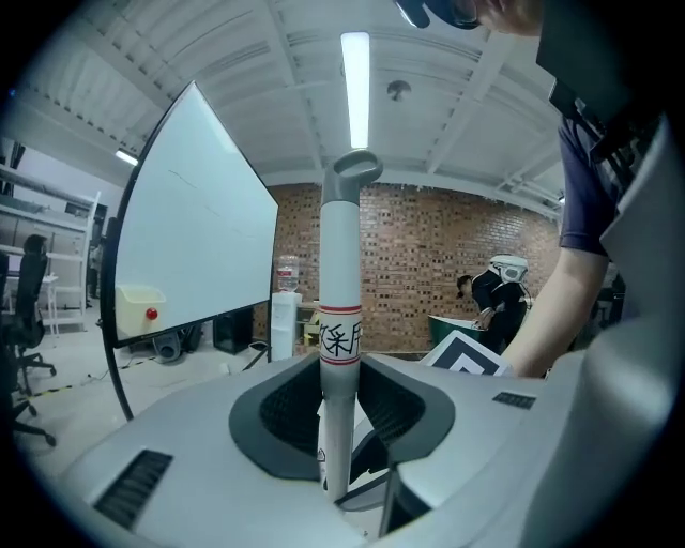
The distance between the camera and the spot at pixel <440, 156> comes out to 1.74 m.
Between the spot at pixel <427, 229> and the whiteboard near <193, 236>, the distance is 2.46 m.
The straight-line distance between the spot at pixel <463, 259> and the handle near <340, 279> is 2.64 m.
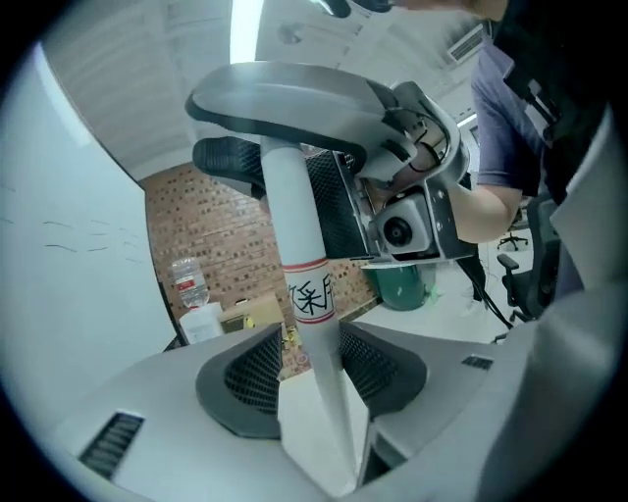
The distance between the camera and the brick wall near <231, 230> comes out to 1.47 m.
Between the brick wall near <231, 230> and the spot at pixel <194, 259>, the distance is 0.48 m.
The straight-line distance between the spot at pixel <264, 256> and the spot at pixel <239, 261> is 0.27 m.
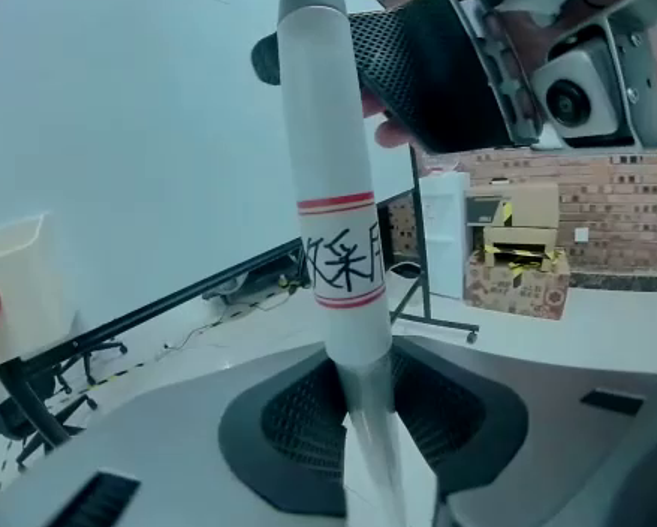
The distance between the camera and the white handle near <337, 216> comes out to 0.07 m.
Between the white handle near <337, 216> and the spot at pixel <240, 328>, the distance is 1.85 m.
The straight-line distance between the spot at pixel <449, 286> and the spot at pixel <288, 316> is 1.19 m.
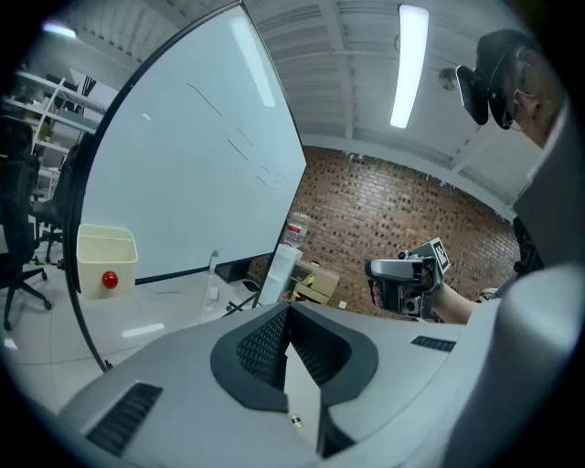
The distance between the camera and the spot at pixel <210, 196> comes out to 0.42 m.
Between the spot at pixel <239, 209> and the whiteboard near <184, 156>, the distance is 0.33 m.
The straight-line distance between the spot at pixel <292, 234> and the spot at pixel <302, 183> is 0.88 m.
